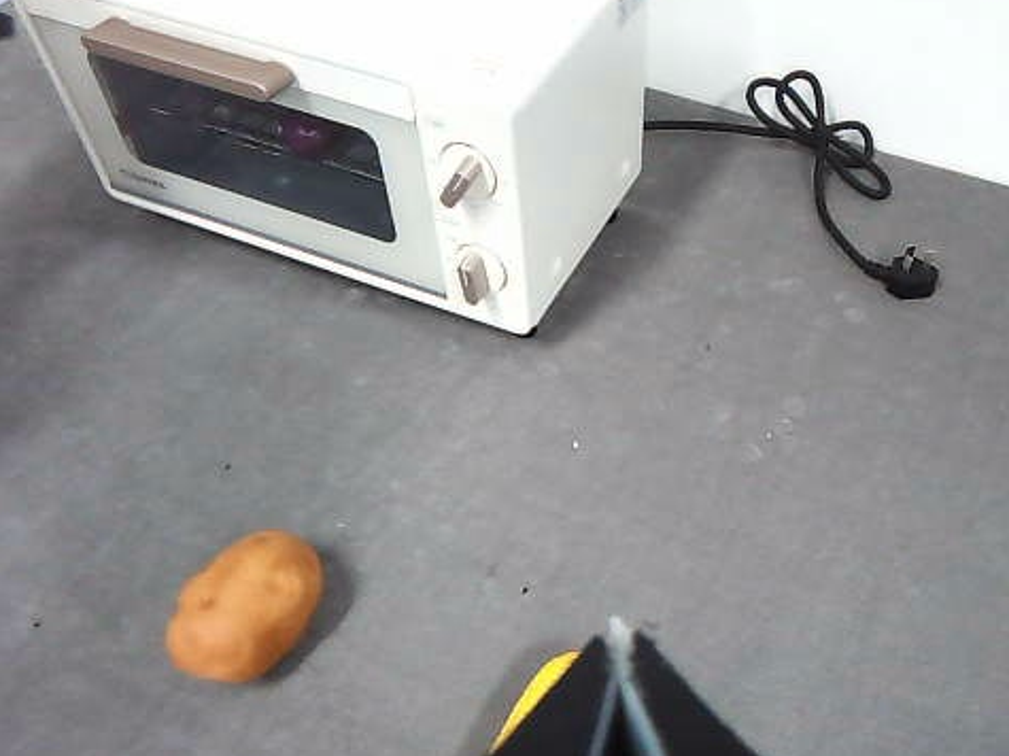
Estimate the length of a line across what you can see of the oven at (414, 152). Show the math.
Actual size ≈ 40.8 cm
Endpoints: (86, 152), (642, 152)
Apparent size = 642 - 86 = 556 px
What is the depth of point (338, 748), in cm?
51.5
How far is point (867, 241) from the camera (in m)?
0.779
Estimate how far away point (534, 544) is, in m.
0.596
